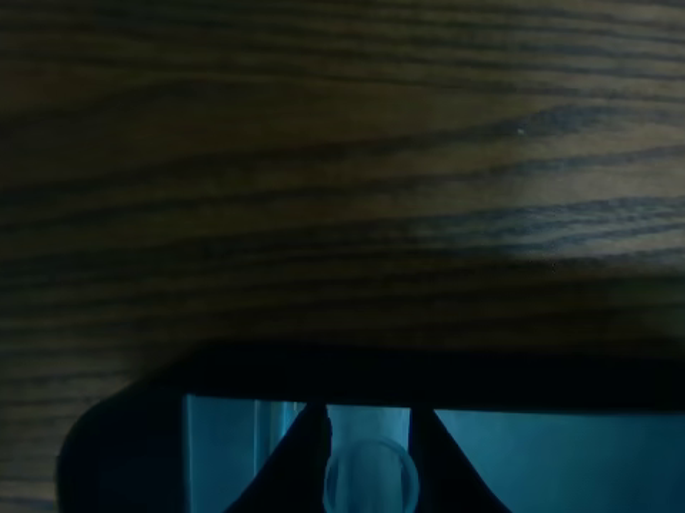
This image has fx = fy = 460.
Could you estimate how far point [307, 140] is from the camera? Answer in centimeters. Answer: Close to 12.3 cm.
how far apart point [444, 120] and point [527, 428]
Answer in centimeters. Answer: Roughly 9.4 cm in a straight line.
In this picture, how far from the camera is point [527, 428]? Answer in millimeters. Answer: I'd estimate 137 mm.
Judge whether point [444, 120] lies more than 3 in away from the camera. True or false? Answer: True
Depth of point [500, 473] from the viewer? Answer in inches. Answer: I'd say 5.5 in.
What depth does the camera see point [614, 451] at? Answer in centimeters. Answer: Roughly 13.8 cm from the viewpoint.
